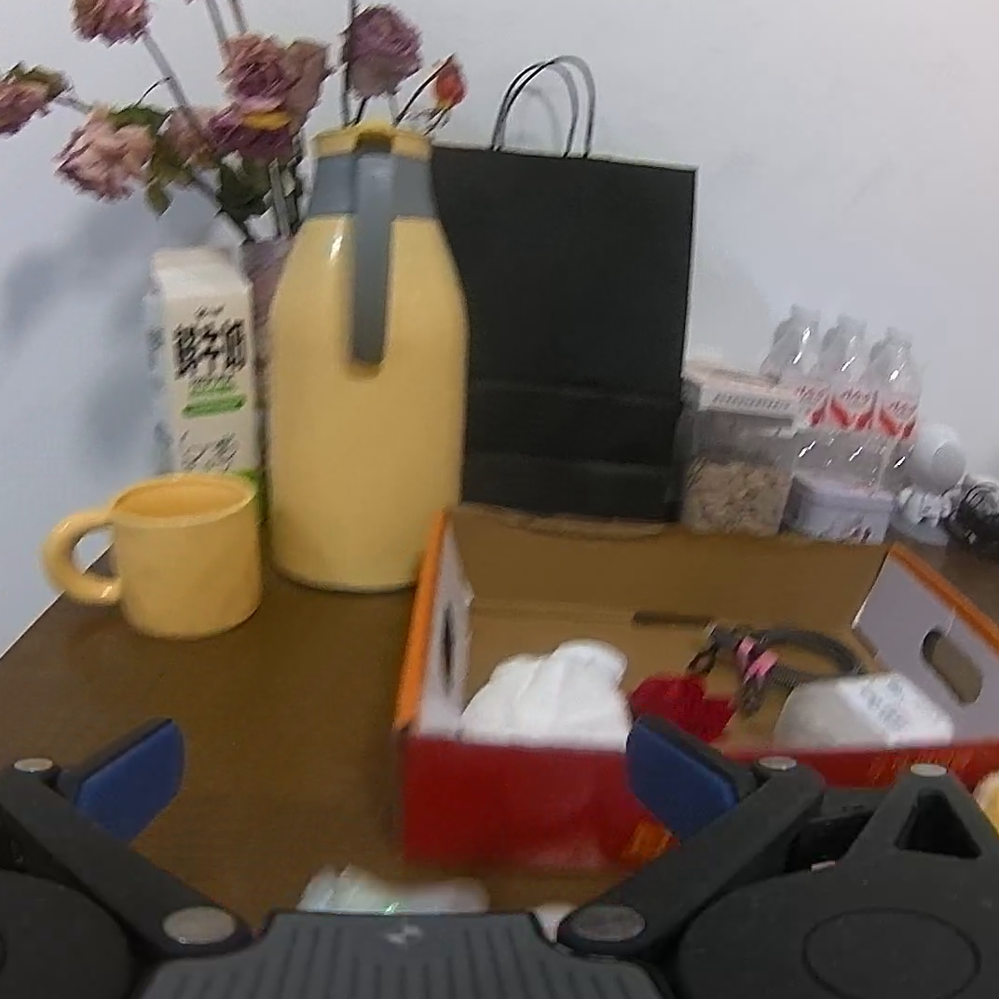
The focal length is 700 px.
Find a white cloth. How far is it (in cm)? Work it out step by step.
Location: (551, 698)
Endpoints: (479, 690), (625, 697)
Apparent size = √((625 - 479)² + (697 - 690)²) = 146 px
True size ≈ 7.3 cm
Distance = focal length × true size / apparent size = 700 × 7.3 / 146 = 35.0 cm
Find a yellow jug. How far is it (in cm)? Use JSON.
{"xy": [369, 413], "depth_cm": 43.1}
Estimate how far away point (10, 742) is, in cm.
30.8
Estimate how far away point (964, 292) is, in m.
0.579
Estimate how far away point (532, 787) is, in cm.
22.9
